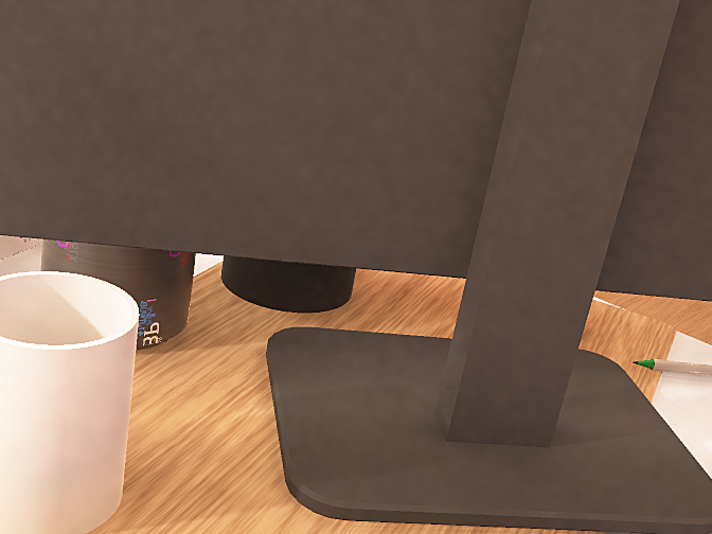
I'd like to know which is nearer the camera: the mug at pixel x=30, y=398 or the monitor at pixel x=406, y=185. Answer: the mug
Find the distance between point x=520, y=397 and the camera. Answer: 488 millimetres
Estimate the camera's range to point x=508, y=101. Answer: 450 millimetres
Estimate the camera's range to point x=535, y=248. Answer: 455 millimetres
